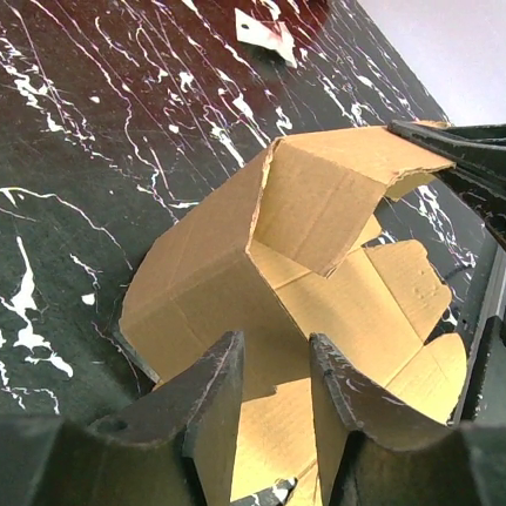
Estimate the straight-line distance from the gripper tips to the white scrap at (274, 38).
around 14.2in
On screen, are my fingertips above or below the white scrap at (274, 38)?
below
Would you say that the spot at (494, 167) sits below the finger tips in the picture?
no
